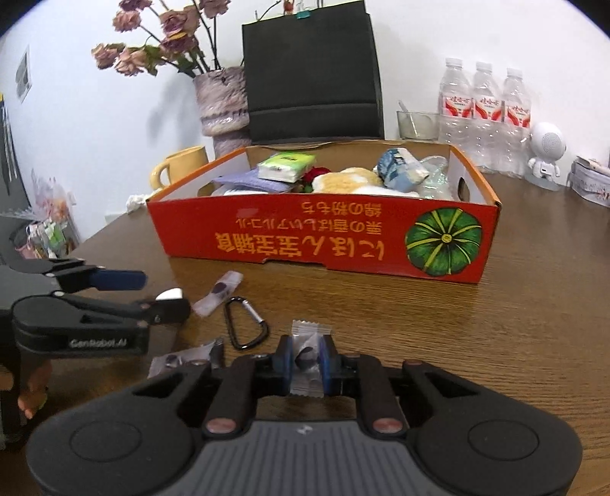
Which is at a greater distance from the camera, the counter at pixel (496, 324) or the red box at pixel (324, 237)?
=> red box
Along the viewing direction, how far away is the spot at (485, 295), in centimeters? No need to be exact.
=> 19
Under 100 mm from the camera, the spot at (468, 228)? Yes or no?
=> No.
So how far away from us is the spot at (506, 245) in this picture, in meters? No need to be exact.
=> 0.24
